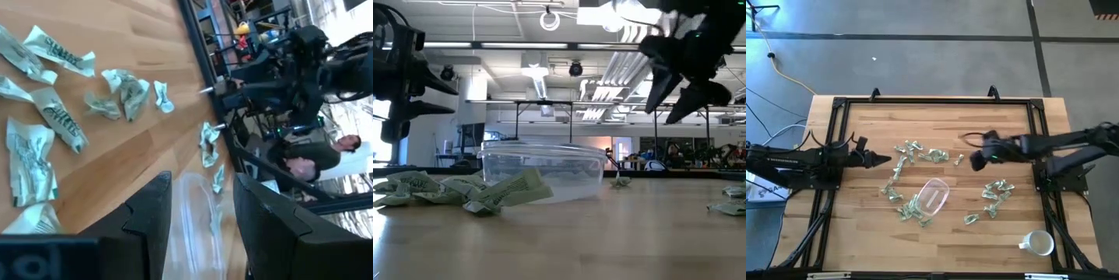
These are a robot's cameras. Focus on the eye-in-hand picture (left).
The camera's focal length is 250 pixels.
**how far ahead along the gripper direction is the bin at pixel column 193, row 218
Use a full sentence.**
The gripper's remaining advance to be level with the bin at pixel column 193, row 218 is 9.1 inches.

